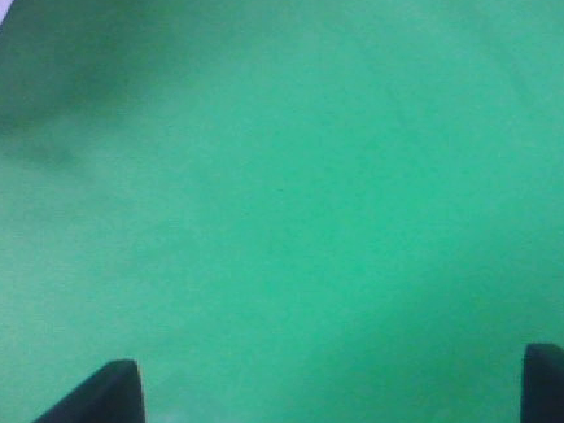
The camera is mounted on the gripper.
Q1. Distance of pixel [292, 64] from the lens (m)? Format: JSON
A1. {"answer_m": 0.280}

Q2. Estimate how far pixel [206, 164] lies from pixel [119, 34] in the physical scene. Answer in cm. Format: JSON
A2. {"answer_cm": 6.6}

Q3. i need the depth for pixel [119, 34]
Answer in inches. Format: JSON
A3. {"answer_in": 11.2}

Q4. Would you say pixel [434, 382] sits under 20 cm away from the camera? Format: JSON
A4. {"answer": false}

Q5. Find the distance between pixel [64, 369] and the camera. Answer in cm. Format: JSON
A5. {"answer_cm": 27.5}

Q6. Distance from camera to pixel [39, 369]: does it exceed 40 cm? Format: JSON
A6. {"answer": false}

